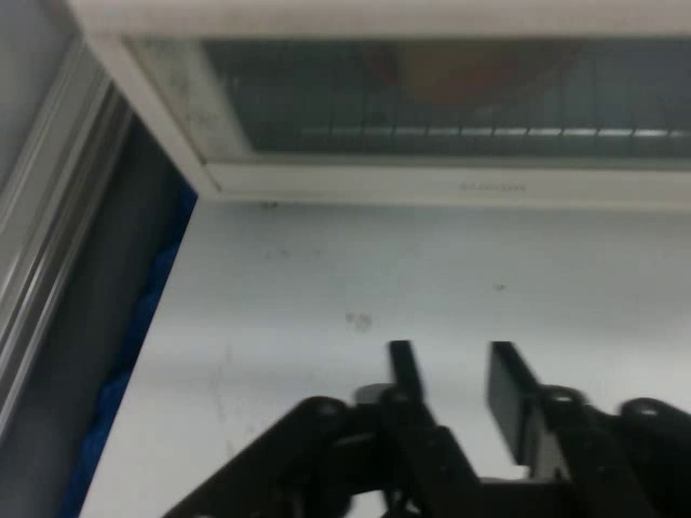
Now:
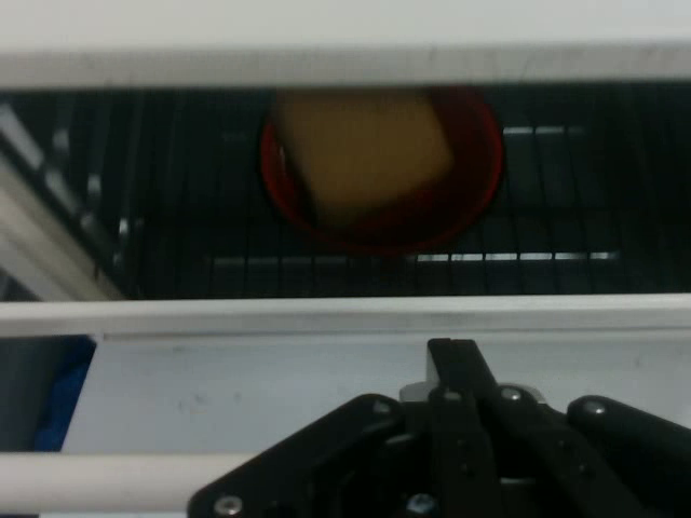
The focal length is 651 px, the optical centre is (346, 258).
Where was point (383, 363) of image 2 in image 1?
[449, 221]
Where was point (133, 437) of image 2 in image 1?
[221, 272]
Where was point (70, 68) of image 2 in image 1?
out of view
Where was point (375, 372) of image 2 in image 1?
[440, 229]
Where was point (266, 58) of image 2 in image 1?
out of view
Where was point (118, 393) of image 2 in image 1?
[209, 235]
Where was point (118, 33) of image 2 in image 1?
out of view
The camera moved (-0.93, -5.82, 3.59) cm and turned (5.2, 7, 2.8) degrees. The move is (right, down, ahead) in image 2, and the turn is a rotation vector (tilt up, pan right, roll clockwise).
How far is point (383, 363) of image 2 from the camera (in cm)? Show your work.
In image 1: (449, 221)
Lens distortion: small
With the camera's turn undone = (449, 221) rotated by (-5.2, -7, -2.8) degrees = (368, 277)
Disparity in y = 277 - 363 = -86 px
Pixels from centre = 277 - 258 = 19 px
Depth = (focal length · move down - pixels from centre · move ahead) / disparity = (651 · (-5.82) - 19 · 3.59) / (-86) = (-3788.82 - 68.21) / (-86) = -3857.03 / (-86) = 44.8 cm
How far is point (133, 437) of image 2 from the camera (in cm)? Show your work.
In image 1: (221, 272)
Lens distortion: small
With the camera's turn undone = (221, 272) rotated by (-5.2, -7, -2.8) degrees = (137, 341)
Disparity in y = 341 - 437 = -96 px
Pixels from centre = 341 - 258 = 83 px
Depth = (focal length · move down - pixels from centre · move ahead) / disparity = (651 · (-5.82) - 83 · 3.59) / (-96) = (-3788.82 - 297.97) / (-96) = -4086.79 / (-96) = 42.6 cm
